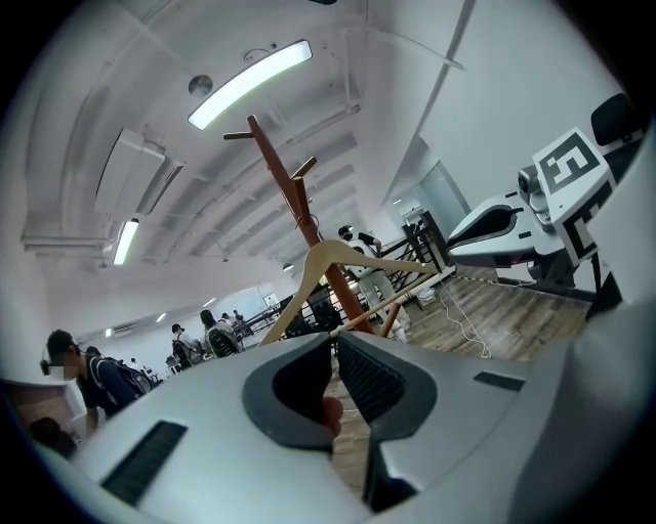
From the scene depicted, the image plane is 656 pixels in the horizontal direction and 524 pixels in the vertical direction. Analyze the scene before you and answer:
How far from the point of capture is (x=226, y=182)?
2.177 meters

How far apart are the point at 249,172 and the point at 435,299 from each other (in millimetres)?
3657

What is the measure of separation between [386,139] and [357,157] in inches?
67.47

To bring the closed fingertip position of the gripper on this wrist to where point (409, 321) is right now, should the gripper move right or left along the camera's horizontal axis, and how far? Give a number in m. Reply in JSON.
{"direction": "right", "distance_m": 1.082}

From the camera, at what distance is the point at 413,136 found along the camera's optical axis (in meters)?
1.567

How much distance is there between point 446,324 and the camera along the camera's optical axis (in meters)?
1.445

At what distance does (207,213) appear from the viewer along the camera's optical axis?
8.040 ft

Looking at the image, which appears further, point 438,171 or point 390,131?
point 438,171

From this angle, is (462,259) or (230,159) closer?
(462,259)

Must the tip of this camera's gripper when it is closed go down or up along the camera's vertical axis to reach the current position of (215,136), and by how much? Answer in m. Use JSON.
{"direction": "up", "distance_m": 1.669}

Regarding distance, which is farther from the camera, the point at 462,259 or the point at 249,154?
the point at 249,154

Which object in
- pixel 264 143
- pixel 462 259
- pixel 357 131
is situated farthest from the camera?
pixel 357 131

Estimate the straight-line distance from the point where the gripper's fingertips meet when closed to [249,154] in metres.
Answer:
2.835

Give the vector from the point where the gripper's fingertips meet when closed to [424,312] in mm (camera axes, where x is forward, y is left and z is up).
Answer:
(1860, -1366, -706)

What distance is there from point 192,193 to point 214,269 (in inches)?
102.23

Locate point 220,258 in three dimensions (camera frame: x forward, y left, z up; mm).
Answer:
(4007, 3198, 56)

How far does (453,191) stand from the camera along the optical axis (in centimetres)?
345.4

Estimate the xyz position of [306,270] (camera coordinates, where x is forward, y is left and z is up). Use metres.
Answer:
(0.257, 0.038, -0.017)

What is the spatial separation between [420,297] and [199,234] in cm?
469.1

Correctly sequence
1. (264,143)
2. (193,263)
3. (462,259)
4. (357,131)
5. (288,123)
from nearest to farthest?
(462,259), (264,143), (288,123), (357,131), (193,263)

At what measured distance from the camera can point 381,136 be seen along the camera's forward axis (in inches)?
85.87

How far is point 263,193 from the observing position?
322.7 centimetres

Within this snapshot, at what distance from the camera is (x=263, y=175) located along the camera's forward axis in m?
2.748

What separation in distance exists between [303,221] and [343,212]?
4908mm

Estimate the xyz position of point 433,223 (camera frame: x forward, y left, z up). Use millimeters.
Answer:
(2543, -1931, 689)

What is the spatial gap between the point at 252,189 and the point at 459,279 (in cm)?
431.7

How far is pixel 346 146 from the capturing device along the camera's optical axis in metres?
3.158
